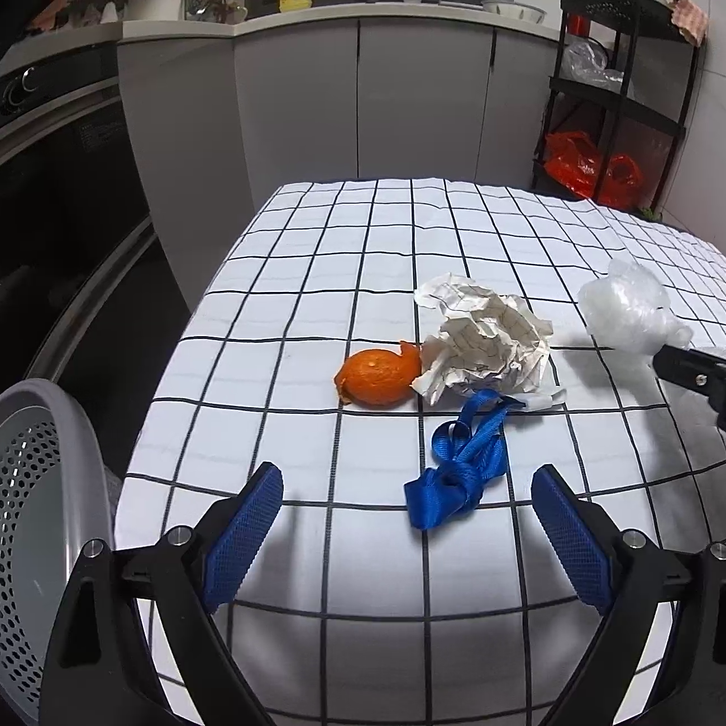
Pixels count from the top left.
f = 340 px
Operator: How long is the orange mandarin peel @ (377, 377), as best you can tell?
A: 7.1 inches B: 3.4 inches C: 1.6 inches D: 15.0 inches
Robot: C
Operator: width of the orange mandarin peel @ (377, 377)?
A: 4.8 inches B: 2.3 inches C: 1.1 inches
Robot: C
Operator: At what distance from the camera does the knotted blue fabric strap @ (461, 464) appear?
A: 10.8 inches B: 5.1 inches
Robot: B
